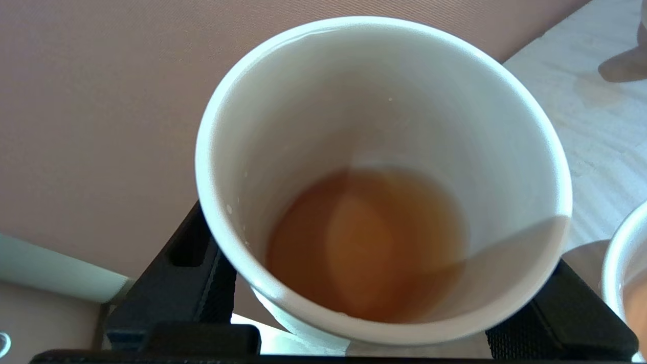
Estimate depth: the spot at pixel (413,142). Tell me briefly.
Depth: 5.1 inches.
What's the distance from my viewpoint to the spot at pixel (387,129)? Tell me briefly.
Looks like 5.1 inches.
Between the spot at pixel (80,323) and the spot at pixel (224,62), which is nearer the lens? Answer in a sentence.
The spot at pixel (224,62) sits closer.
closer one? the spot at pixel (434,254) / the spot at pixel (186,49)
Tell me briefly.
Should be the spot at pixel (434,254).
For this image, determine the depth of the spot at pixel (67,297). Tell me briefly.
Maybe 62.8 inches.
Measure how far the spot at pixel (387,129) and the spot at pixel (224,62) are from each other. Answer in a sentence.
The distance is about 7.5 inches.
